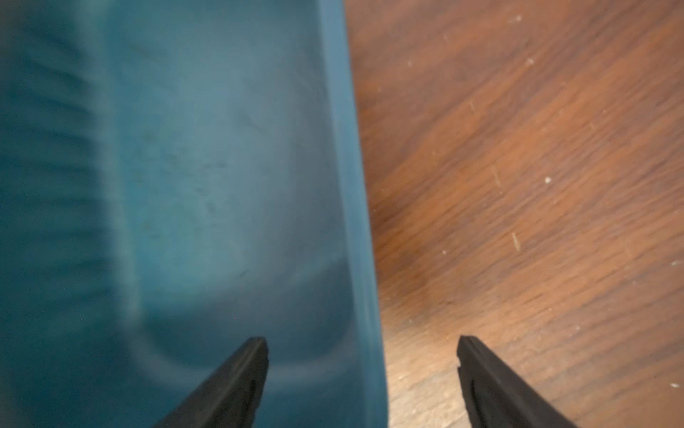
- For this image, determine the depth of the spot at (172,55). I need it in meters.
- 0.13 m or so.
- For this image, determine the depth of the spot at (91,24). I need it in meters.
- 0.13 m or so.
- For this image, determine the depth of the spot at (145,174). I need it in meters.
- 0.14 m or so.
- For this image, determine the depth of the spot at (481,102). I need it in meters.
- 0.12 m or so.
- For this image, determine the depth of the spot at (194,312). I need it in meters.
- 0.13 m or so.
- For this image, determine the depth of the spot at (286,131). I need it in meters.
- 0.13 m or so.
